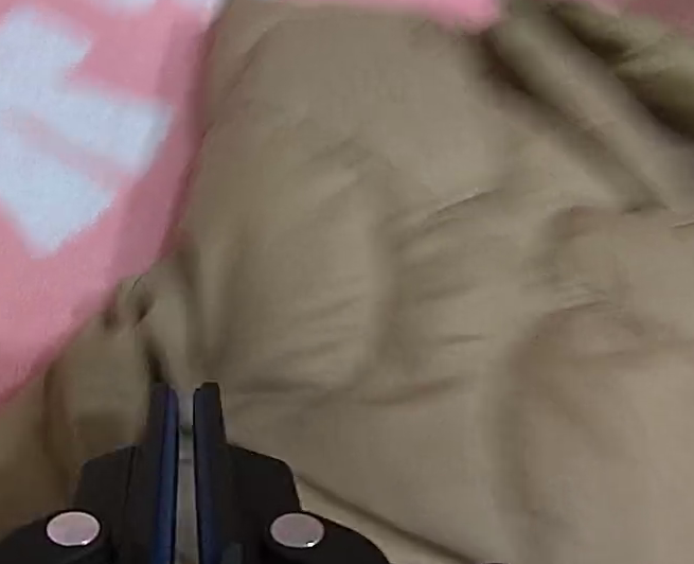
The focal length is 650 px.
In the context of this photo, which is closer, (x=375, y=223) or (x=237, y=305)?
(x=237, y=305)

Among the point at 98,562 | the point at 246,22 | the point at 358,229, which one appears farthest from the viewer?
the point at 246,22

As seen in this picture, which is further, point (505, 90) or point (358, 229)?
point (505, 90)

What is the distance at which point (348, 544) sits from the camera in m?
0.077

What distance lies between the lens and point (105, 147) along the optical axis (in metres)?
0.215

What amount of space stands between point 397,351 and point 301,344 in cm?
2.8

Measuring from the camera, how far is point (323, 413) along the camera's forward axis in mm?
159

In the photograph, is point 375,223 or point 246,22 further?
point 246,22

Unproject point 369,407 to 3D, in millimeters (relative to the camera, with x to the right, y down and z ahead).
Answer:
(6, 31, 163)

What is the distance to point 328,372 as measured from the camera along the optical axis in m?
0.164

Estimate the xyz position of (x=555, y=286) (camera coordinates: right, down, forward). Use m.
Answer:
(0.072, 0.002, 0.215)

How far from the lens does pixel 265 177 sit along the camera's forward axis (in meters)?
0.197

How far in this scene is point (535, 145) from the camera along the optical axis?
260mm

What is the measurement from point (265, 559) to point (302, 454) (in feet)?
0.255

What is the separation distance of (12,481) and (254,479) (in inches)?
2.83

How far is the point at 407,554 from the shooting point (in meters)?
0.151

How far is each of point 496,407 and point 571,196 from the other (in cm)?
10.9

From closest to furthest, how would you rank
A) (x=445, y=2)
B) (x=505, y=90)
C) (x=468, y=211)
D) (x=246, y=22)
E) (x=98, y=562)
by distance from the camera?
1. (x=98, y=562)
2. (x=468, y=211)
3. (x=246, y=22)
4. (x=505, y=90)
5. (x=445, y=2)

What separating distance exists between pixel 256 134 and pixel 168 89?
0.205ft

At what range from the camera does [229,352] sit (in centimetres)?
15.9

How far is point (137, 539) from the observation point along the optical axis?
0.248 feet

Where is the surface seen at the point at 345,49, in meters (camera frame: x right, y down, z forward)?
(0.002, -0.096, 0.261)

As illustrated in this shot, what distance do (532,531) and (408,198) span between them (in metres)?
0.113
